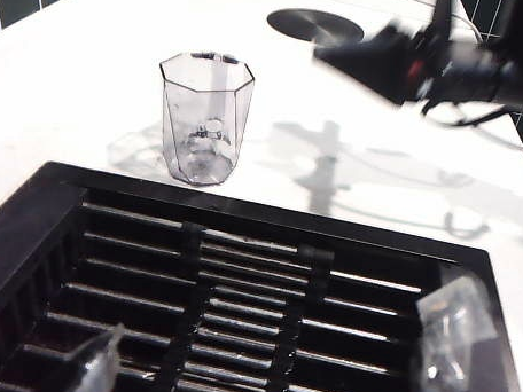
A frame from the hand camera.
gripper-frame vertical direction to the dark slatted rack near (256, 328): Down.
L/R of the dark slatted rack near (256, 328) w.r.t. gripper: Left.
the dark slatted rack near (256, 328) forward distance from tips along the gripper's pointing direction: 0.240 metres.
